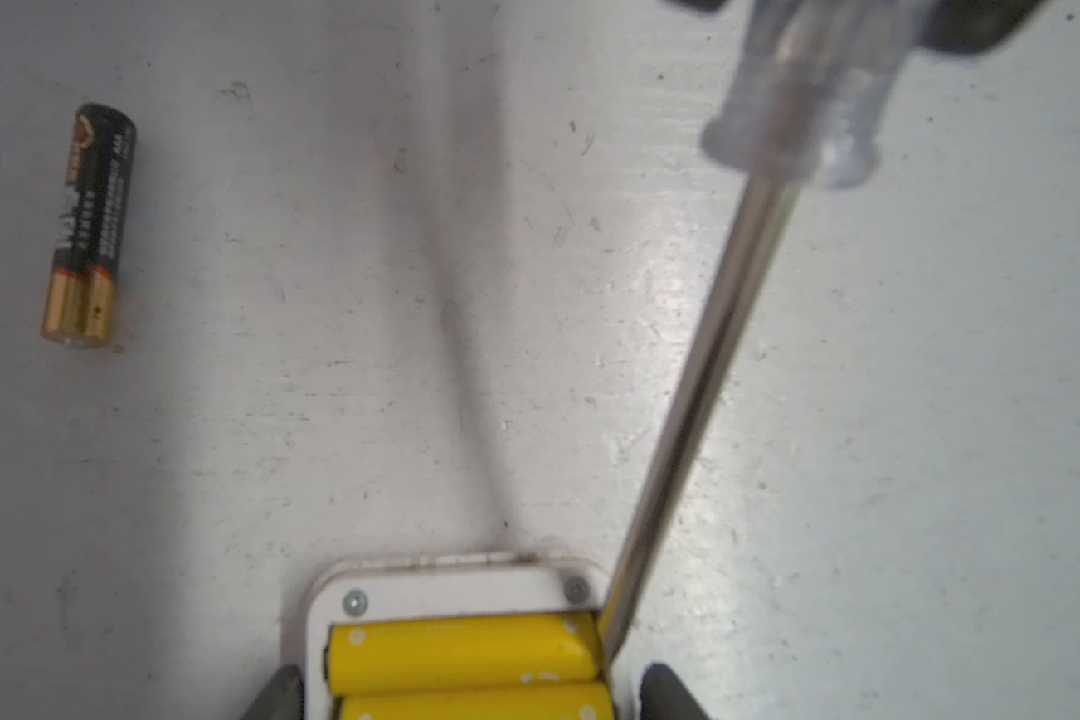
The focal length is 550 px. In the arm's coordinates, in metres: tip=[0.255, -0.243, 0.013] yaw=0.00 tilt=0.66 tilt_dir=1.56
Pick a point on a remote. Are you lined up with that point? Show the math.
Remote: pixel (456, 591)
Where the gripper would land if it went straight down: (456, 700)
Gap right in the picture ≈ 0.001 m
Gap up in the picture ≈ 0.017 m
Picture right, in the arm's axes = (cos(yaw), sin(yaw)) = (cos(0.00), sin(0.00)) = (1.000, 0.000)
Picture up, in the arm's axes = (-sin(yaw), cos(yaw)) = (0.000, 1.000)
Move = gap right · picture right + gap up · picture up = 0.001 · (1.000, 0.000) + 0.017 · (0.000, 1.000) = (0.001, 0.017) m
New position = tip + move = (0.255, -0.243) + (0.001, 0.017) = (0.256, -0.226) m
Length of the move = √(0.001² + 0.017²) = 0.017 m
Lined up (within 0.02 m)? 0.017 < 0.02, so yes
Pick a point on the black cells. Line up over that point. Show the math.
Black cells: pixel (90, 221)
Where the gripper would land if it went straight down: (456, 700)
Gap right in the picture ≈ -0.066 m
Gap up in the picture ≈ 0.078 m
Picture right, in the arm's axes = (cos(yaw), sin(yaw)) = (cos(0.00), sin(0.00)) = (1.000, 0.000)
Picture up, in the arm's axes = (-sin(yaw), cos(yaw)) = (0.000, 1.000)
Move = gap right · picture right + gap up · picture up = -0.066 · (1.000, 0.000) + 0.078 · (0.000, 1.000) = (-0.066, 0.078) m
New position = tip + move = (0.255, -0.243) + (-0.066, 0.078) = (0.189, -0.165) m
Length of the move = √((-0.066)² + 0.078²) = 0.102 m
Lined up before moving (within 0.02 m)? 0.102 ≥ 0.02, so no
